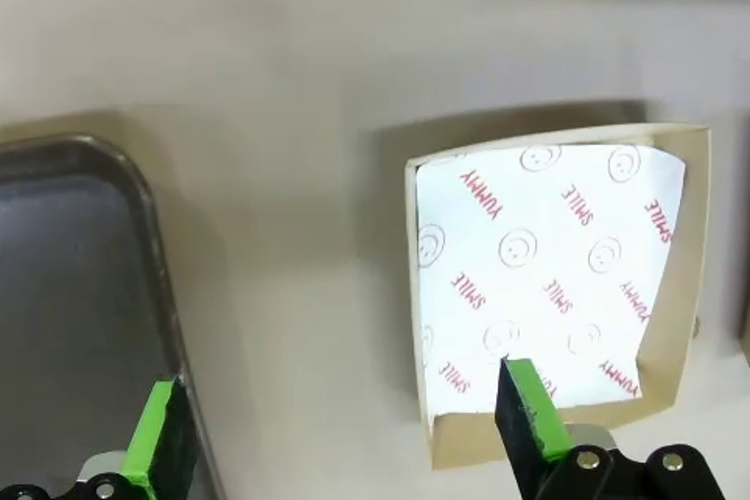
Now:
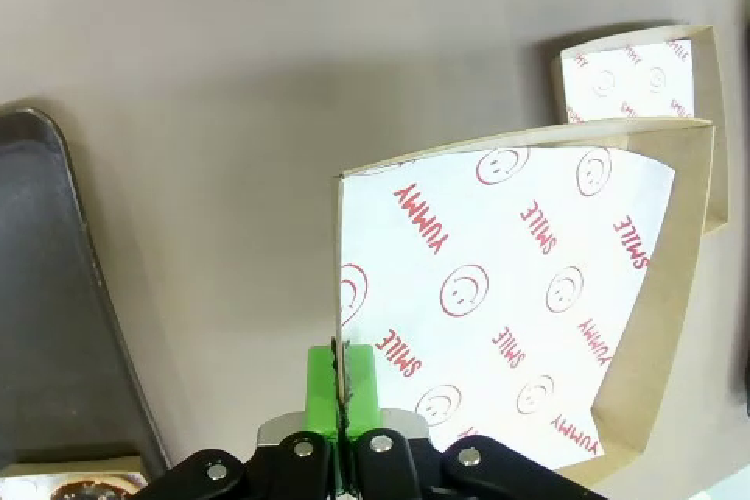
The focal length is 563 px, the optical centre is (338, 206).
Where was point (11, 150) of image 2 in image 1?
[61, 184]
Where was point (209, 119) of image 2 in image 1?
[360, 171]
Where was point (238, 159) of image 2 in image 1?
[394, 230]
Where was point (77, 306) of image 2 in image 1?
[144, 393]
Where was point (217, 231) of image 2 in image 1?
[350, 319]
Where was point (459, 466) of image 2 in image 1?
on the gripper
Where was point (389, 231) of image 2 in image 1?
moved
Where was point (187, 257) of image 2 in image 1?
[305, 349]
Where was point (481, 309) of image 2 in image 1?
moved
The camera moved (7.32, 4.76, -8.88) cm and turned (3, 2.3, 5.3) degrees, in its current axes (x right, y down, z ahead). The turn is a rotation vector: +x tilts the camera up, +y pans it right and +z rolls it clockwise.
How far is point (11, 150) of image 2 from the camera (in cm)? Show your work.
In image 1: (61, 184)
Lens distortion: too large to triangulate
Depth by eye ≈ 30.2 cm
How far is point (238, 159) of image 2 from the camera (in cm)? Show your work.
In image 1: (394, 230)
Lens distortion: small
Without the rotation = (394, 230) rotated by (-3, -2.3, -5.3) degrees = (375, 255)
Shift in x = 375 - 238 = 137 px
Pixels from centre = 375 - 338 = 37 px
Depth = (focal length × move right - pixels from centre × move ahead) / shift = (563 × 7.32 - 37 × (-8.88)) / 137 = (4121.16 - (-328.56)) / 137 = 4449.72 / 137 = 32.5 cm
